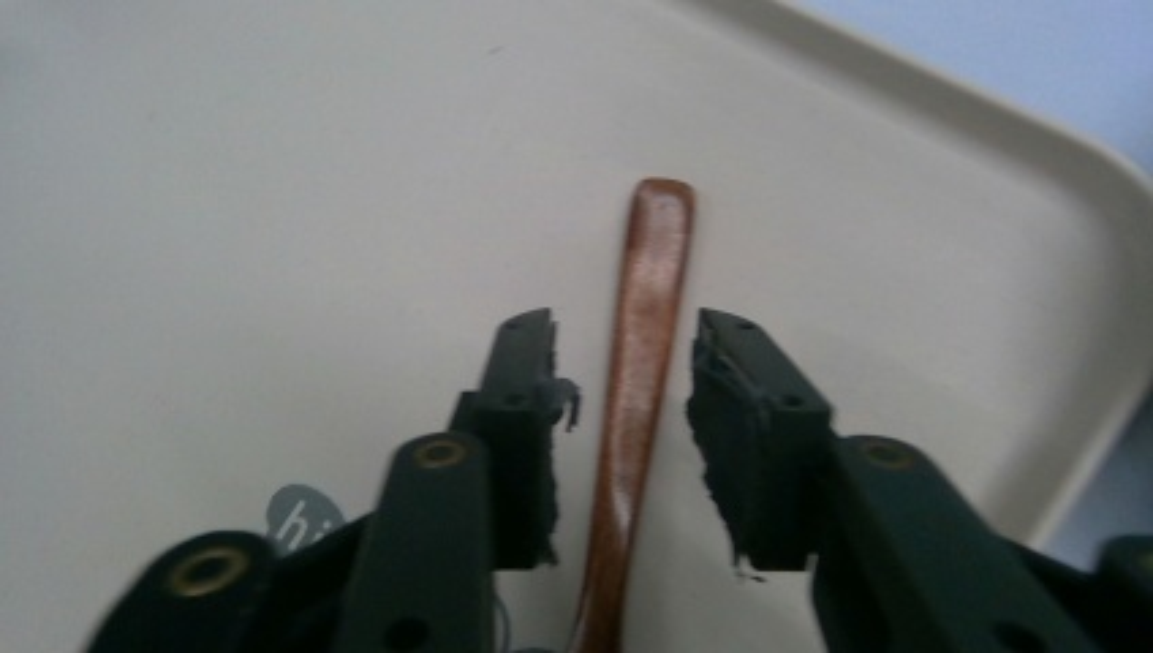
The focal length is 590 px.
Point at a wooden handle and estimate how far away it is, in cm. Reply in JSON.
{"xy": [645, 295], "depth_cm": 14.6}
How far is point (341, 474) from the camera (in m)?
0.147
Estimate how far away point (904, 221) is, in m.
0.143
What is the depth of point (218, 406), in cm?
15.9
